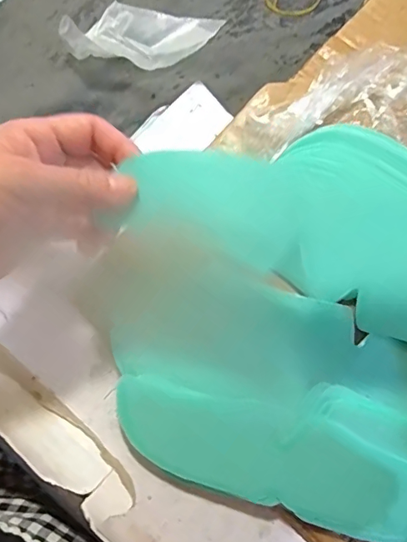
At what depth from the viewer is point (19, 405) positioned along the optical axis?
0.335 metres

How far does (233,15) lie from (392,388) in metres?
0.331

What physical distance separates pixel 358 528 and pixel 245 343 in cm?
14.2

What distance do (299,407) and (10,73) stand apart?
1.171ft

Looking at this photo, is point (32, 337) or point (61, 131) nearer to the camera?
point (61, 131)

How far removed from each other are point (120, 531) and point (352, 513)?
0.157 metres

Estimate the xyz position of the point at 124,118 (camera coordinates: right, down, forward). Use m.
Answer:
(-0.065, -0.123, 0.402)

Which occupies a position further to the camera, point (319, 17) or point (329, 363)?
point (319, 17)

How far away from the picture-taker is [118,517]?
1.021 ft

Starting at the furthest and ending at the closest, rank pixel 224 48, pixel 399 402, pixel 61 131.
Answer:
pixel 224 48
pixel 399 402
pixel 61 131

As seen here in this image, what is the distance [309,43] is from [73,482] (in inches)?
15.44

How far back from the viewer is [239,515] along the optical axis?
310 mm

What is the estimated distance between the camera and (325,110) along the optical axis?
37.0cm

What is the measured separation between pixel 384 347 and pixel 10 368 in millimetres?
271

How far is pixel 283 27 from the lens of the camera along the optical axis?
414 mm

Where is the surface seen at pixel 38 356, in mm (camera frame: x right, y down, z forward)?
(-122, 64, 347)

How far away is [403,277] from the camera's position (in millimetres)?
327

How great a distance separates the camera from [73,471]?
32.1 cm

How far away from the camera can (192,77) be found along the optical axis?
40.7cm

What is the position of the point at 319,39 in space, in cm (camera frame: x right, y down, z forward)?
(9.7, -19.1, 41.3)

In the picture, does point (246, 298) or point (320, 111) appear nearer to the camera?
point (246, 298)

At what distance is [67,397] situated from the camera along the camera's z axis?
33.9 centimetres

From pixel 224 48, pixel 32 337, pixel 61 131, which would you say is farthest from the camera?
pixel 224 48
